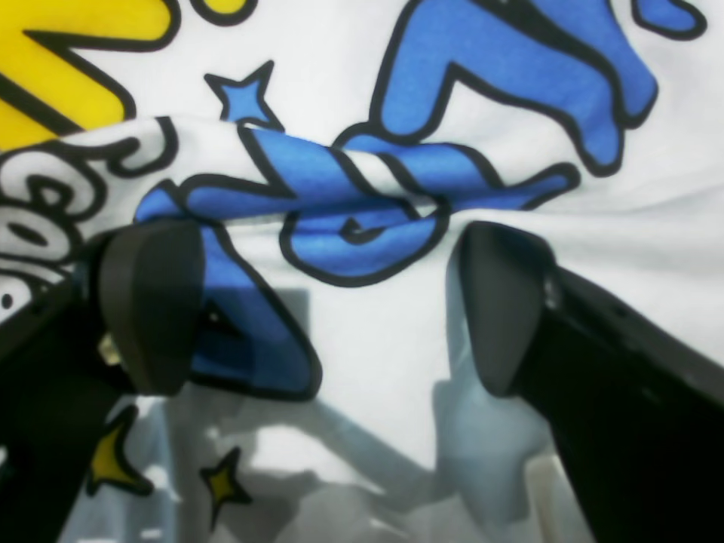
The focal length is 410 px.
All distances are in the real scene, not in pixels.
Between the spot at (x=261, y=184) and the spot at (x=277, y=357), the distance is 6.2 cm.
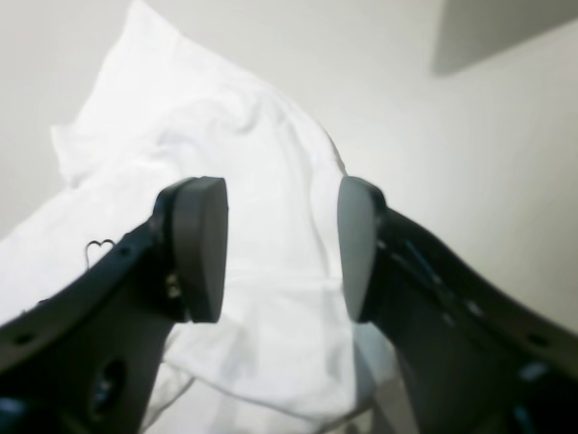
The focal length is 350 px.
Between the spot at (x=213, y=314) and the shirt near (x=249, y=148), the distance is 17.9 cm.
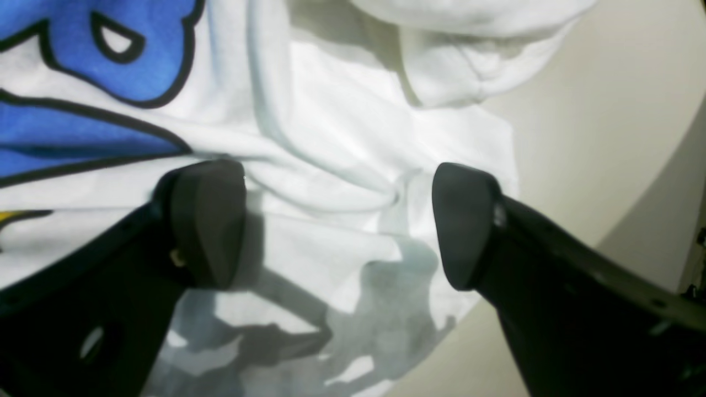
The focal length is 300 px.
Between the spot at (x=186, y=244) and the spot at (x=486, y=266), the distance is 7.3 cm.
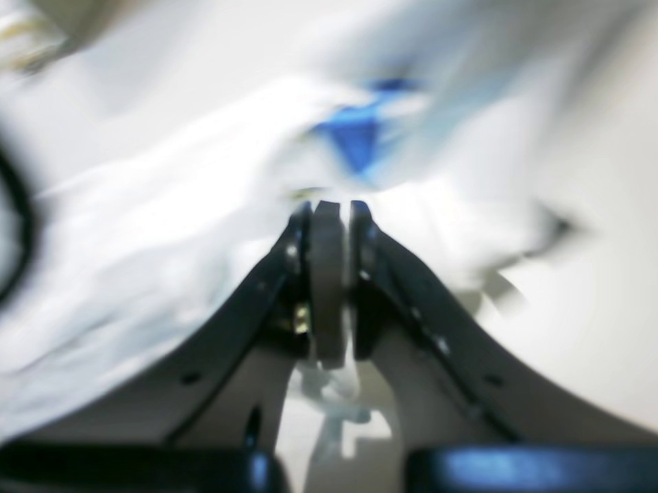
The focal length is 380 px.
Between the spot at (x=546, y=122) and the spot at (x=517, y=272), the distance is 9.6 cm.
